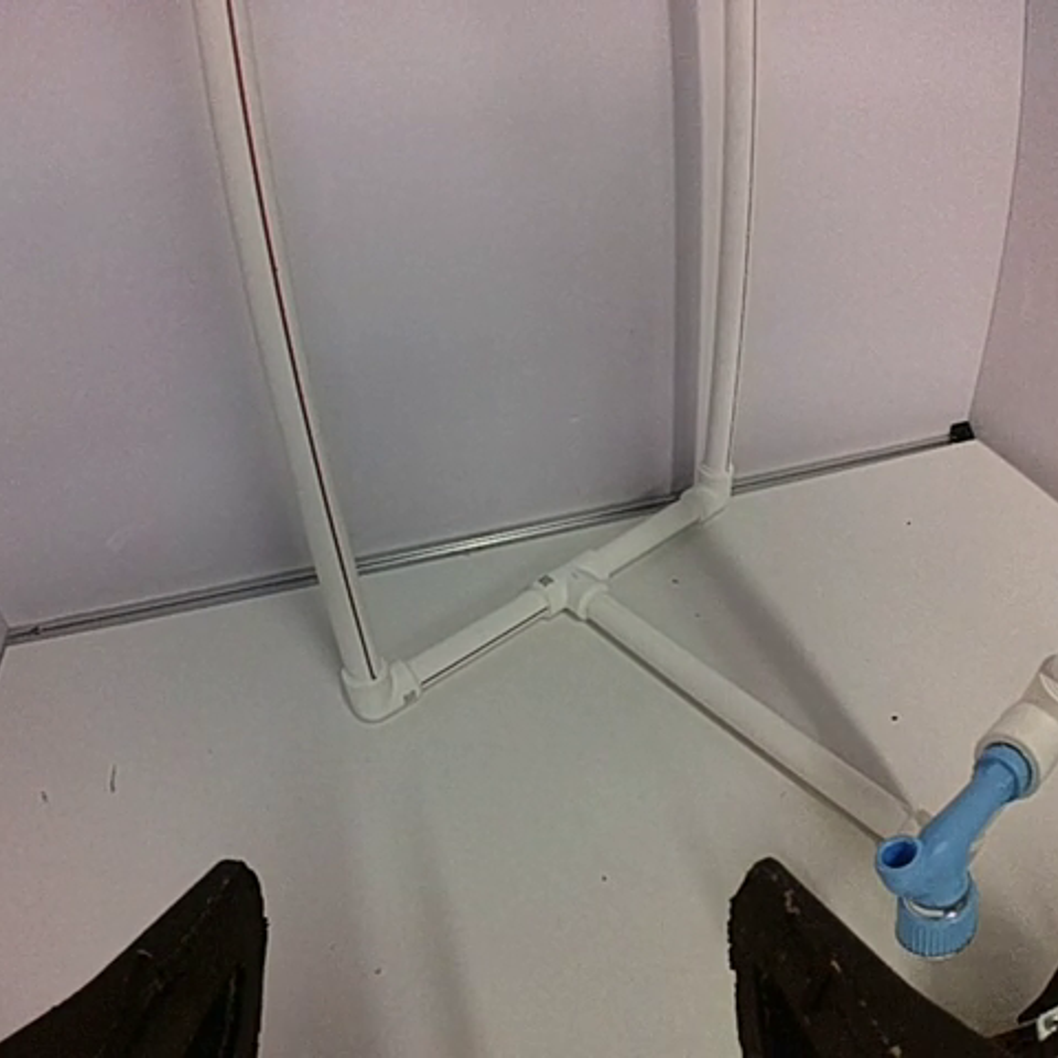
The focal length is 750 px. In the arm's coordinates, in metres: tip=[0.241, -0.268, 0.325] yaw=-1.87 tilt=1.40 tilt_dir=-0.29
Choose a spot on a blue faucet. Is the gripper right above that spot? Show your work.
Blue faucet: pixel (944, 847)
Where the gripper would land: below the picture
Offset right in the picture ≈ 0.169 m
Offset up in the picture ≈ 0.078 m
Picture right, in the arm's axes = (cos(yaw), sin(yaw)) = (cos(-1.87), sin(-1.87)) = (-0.295, -0.956)
Picture up, in the arm's axes = (-sin(yaw), cos(yaw)) = (0.956, -0.295)
Move = offset right × picture right + offset up × picture up = 0.169 × (-0.295, -0.956) + 0.078 × (0.956, -0.295) = (0.025, -0.185) m
Target = tip + move = (0.241, -0.268) + (0.025, -0.185) = (0.266, -0.453) m
Length of the move = √(0.025² + (-0.185)²) = 0.187 m
Lined up (within 0.02 m)? 0.187 ≥ 0.02, so no
